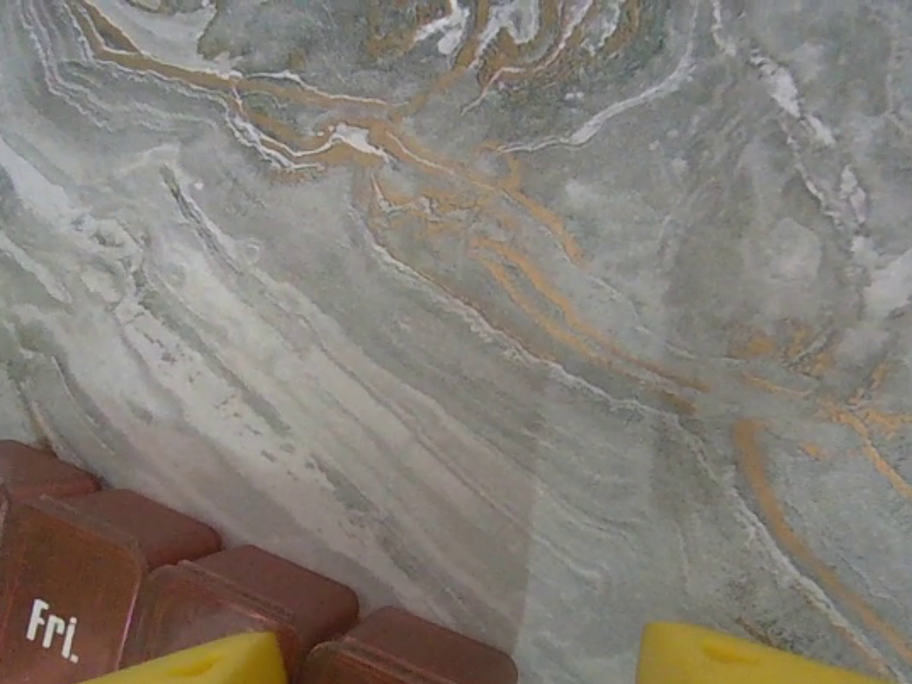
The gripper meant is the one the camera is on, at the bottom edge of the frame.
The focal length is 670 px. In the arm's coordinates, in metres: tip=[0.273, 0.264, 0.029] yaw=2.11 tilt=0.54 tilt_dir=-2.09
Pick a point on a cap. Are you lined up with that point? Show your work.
Cap: at (73, 559)
Where the gripper would land: (459, 659)
Gap right in the image ≈ -0.060 m
Gap up in the image ≈ 0.013 m
Image right, in the arm's axes = (cos(yaw), sin(yaw)) = (cos(2.11), sin(2.11)) = (-0.513, 0.858)
Image up, in the arm's axes = (-sin(yaw), cos(yaw)) = (-0.858, -0.513)
Move = gap right × image right + gap up × image up = -0.060 × (-0.513, 0.858) + 0.013 × (-0.858, -0.513) = (0.020, -0.058) m
Target = tip + move = (0.273, 0.264) + (0.020, -0.058) = (0.293, 0.206) m
Length of the move = √(0.020² + (-0.058)²) = 0.061 m
Lined up (within 0.02 m)? 0.061 ≥ 0.02, so no
